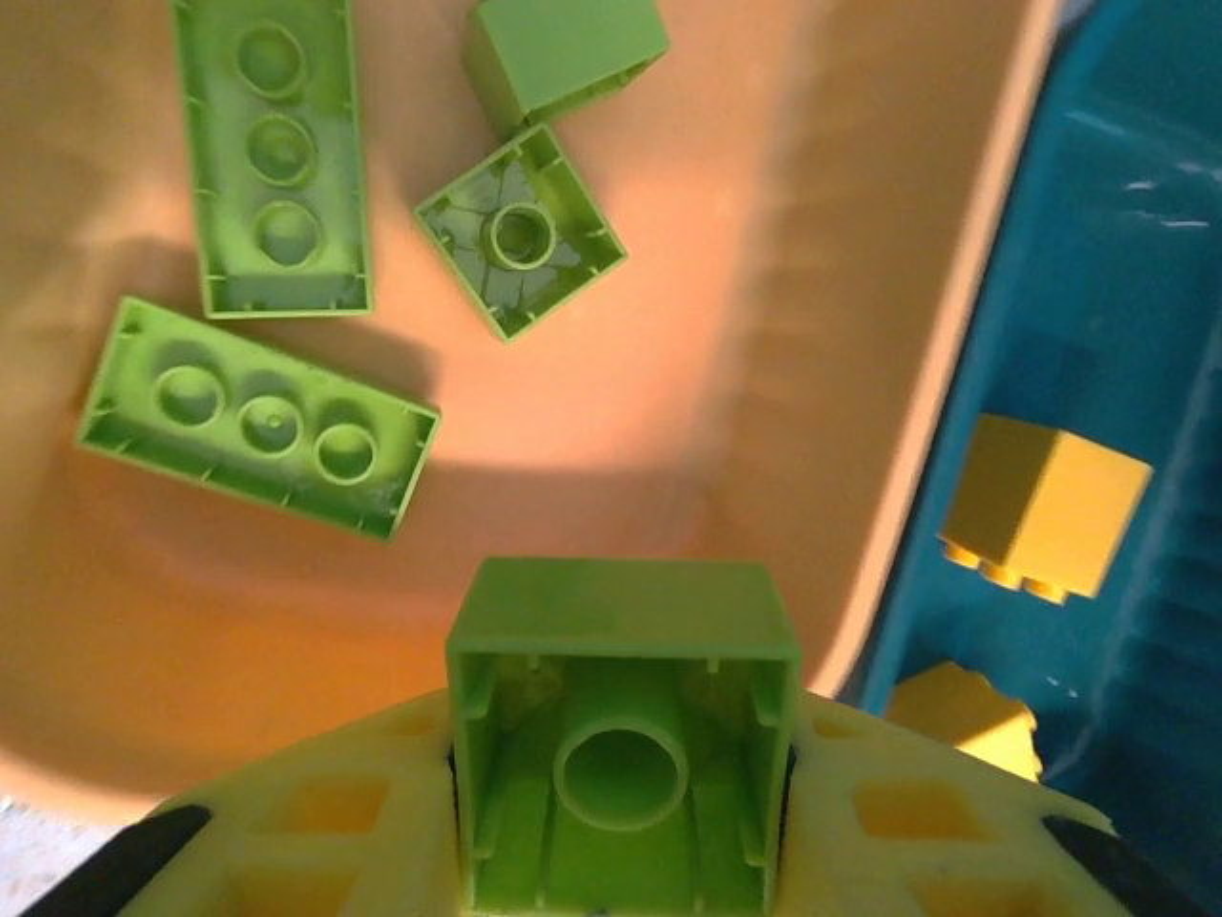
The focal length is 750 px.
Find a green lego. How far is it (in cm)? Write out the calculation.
Pixel: (625, 688)
Edges: (455, 735), (789, 741)
Size in pixels = √((789 − 455)² + (741 − 735)²) = 334 px
Physical size ≈ 3.1 cm
Distance = focal length × physical size ÷ size in pixels = 750 × 3.1 ÷ 334 = 7.0 cm
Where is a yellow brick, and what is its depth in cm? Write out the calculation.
Pixel: (1045, 497)
Edges: (1019, 582), (1068, 434)
Size in pixels = √((1068 − 1019)² + (582 − 434)²) = 156 px
Physical size ≈ 4.0 cm
Distance = focal length × physical size ÷ size in pixels = 750 × 4.0 ÷ 156 = 19.2 cm
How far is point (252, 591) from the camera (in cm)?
16.8
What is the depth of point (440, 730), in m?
0.077
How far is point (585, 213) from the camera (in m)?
0.152
